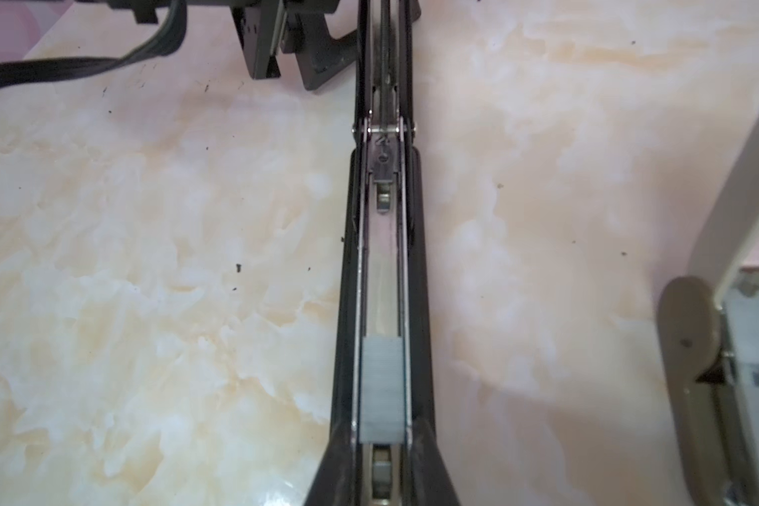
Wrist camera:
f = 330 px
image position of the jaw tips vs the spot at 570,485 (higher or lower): Higher.
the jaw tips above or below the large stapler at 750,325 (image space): Below.
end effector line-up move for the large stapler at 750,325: Right 4in and up 1in.
